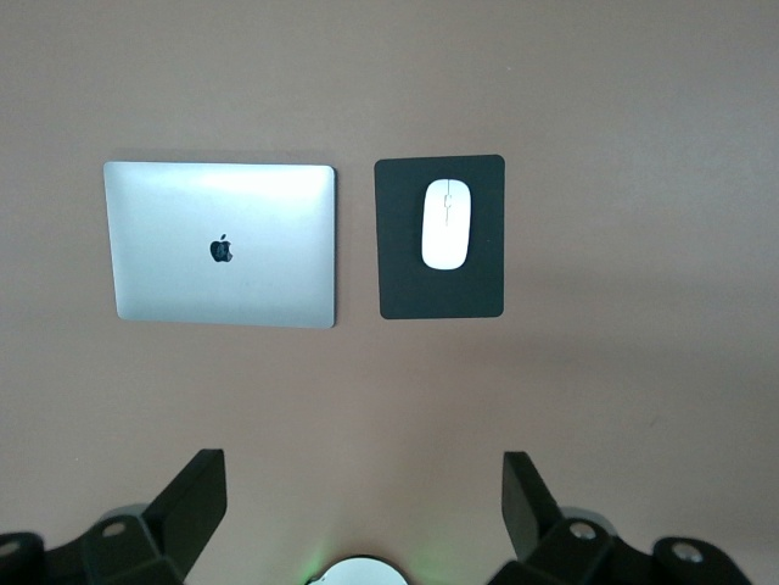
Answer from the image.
### Which side of the Apple logo, left or right as the camera sees it, would you poke so that it slides closer to the white mouse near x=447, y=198?
left

### Which half of the photo could you skip when looking for the Apple logo, right or left?
right

